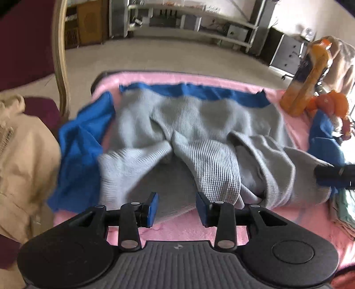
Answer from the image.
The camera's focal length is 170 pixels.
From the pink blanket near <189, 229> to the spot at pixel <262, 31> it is 246.1 cm.
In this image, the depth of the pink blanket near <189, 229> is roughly 22.4 cm.
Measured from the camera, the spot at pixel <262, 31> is 152.0 cm away.
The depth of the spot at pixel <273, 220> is 7.7 cm.
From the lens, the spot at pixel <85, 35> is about 135.3 cm away.
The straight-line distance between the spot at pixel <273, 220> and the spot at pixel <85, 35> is 231.1 cm.
